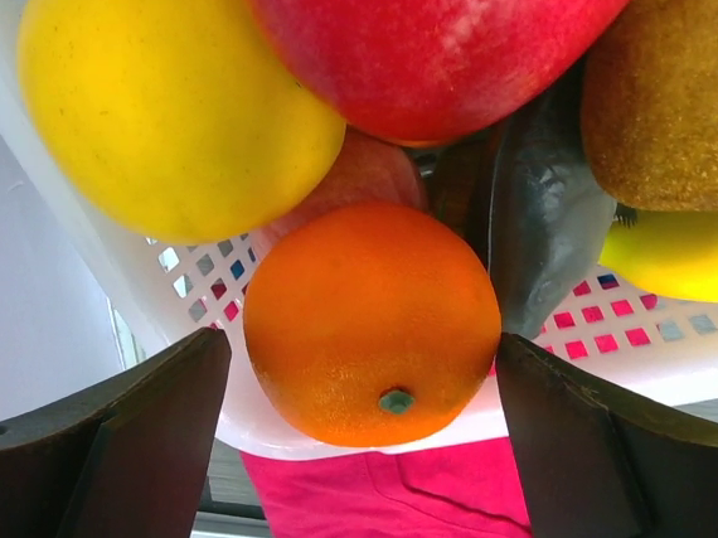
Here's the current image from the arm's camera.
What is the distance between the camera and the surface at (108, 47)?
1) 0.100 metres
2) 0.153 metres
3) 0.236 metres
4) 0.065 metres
1
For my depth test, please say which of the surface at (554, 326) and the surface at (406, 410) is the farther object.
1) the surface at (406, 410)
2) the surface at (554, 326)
2
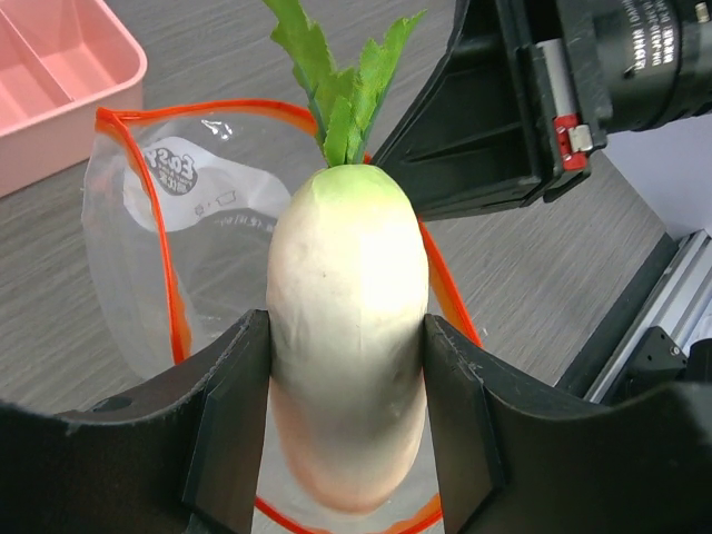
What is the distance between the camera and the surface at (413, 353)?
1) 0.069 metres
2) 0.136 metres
2
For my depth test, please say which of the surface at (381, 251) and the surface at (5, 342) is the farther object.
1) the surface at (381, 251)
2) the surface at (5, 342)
2
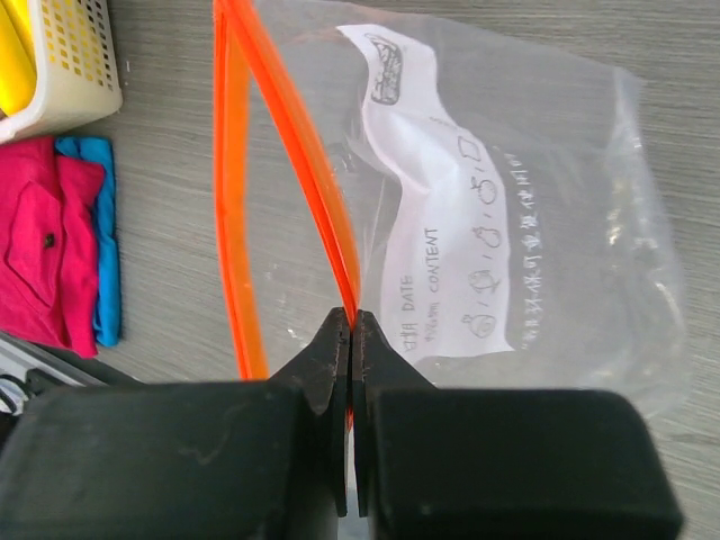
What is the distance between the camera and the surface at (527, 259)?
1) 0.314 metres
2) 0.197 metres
1
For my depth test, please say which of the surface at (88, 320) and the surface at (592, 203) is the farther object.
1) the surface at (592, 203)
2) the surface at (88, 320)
2
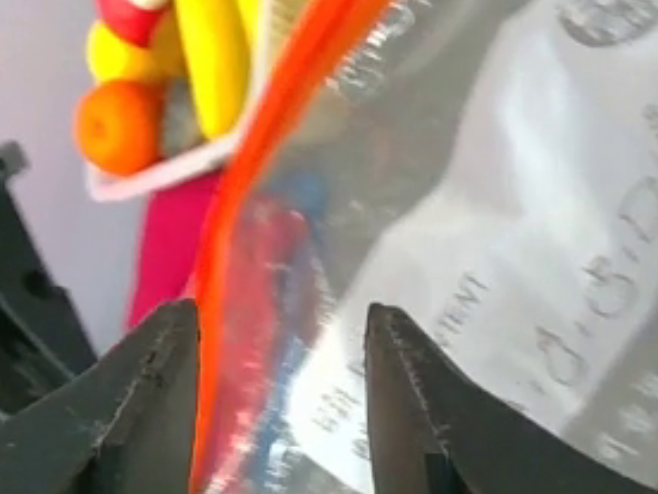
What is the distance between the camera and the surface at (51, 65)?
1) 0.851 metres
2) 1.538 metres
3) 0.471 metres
1
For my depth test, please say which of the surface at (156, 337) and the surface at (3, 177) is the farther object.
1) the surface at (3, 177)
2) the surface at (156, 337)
1
